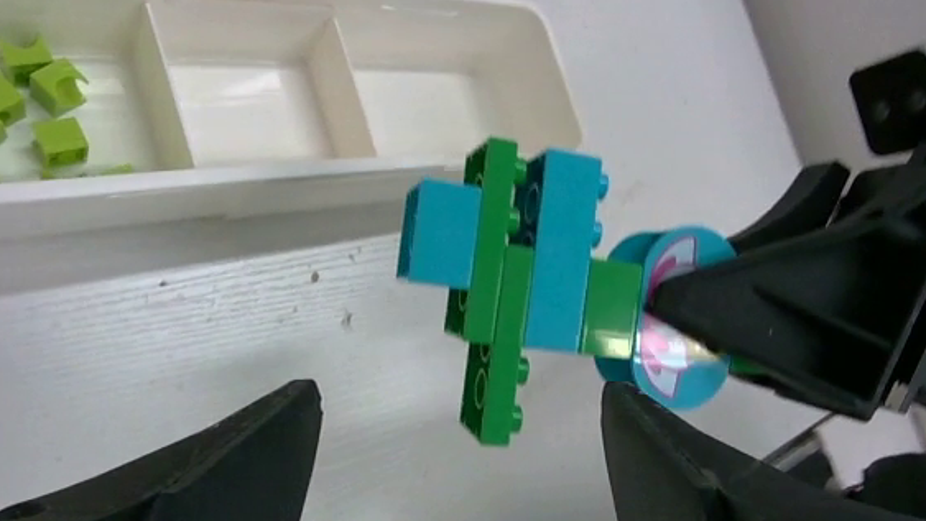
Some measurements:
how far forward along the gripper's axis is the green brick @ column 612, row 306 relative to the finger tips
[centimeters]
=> 5.4 centimeters
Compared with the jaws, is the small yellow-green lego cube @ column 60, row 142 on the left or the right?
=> left
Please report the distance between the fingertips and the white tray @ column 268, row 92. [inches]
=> 9.8 inches
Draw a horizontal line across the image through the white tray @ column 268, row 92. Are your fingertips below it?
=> yes
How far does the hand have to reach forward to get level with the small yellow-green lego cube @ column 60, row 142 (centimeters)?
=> 13.5 centimeters
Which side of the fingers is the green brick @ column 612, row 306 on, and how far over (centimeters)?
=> right: 4.5 centimeters
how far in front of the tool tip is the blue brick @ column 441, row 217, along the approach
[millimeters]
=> 63 millimeters
